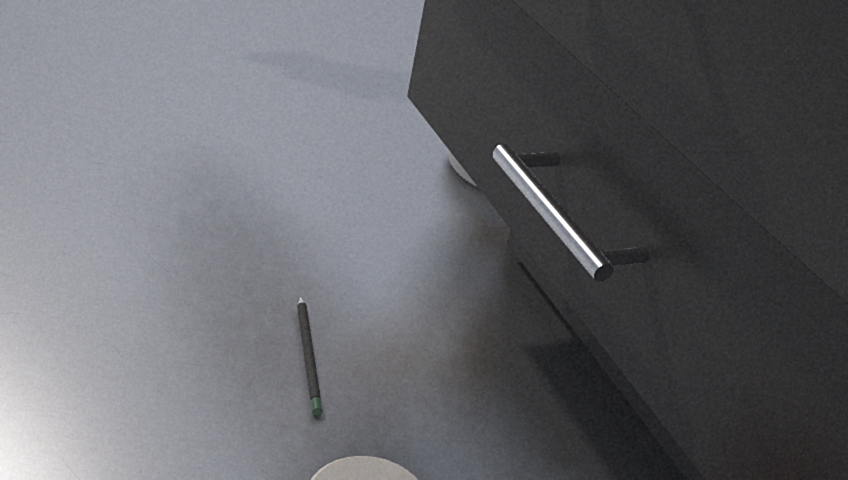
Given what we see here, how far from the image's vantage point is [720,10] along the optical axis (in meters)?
0.385

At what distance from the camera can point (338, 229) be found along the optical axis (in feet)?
2.872

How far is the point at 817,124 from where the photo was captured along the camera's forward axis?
0.346 metres

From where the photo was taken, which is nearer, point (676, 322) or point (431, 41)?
point (676, 322)

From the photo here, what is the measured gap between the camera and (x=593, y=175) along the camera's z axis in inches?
20.98

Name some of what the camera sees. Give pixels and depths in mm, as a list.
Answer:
- pen (309, 359): 720 mm

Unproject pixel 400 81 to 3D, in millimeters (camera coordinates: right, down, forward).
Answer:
(-27, -180, 1142)

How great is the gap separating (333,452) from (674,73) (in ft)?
1.187

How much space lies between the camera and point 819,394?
1.316ft

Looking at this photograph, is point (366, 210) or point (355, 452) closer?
point (355, 452)

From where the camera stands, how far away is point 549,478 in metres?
0.675

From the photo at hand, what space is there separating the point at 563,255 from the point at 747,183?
0.639 feet

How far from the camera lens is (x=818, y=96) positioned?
344 mm

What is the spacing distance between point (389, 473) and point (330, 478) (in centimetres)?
2.9

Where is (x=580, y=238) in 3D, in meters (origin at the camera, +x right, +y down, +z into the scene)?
(0.076, -0.001, 0.491)

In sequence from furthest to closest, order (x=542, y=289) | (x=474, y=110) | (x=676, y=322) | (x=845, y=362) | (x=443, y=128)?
(x=542, y=289) → (x=443, y=128) → (x=474, y=110) → (x=676, y=322) → (x=845, y=362)

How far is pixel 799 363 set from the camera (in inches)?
16.12

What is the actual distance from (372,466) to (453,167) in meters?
0.543
